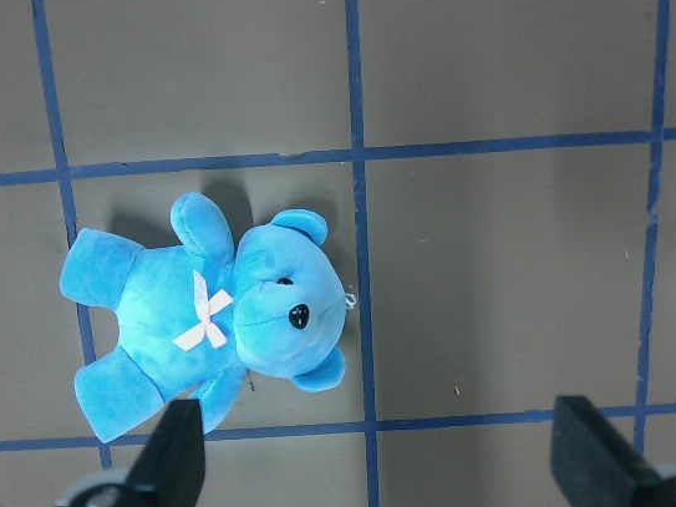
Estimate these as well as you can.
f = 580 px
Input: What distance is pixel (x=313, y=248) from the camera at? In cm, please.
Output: 43.9 centimeters
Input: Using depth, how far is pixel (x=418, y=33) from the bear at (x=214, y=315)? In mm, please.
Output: 269 millimeters
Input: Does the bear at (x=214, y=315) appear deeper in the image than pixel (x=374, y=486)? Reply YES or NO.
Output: NO
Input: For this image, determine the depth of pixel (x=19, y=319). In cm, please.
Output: 47.8 centimeters
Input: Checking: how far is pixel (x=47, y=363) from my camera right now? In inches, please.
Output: 19.0 inches
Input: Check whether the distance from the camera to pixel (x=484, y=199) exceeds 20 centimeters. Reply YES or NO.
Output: YES
